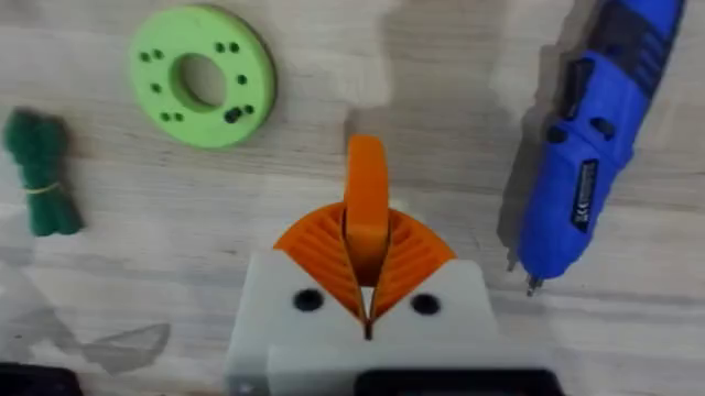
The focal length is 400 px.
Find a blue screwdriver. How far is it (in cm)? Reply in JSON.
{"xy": [615, 75], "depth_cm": 22.3}
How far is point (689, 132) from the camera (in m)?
0.272
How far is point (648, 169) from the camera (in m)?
0.286
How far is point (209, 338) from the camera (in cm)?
38.6
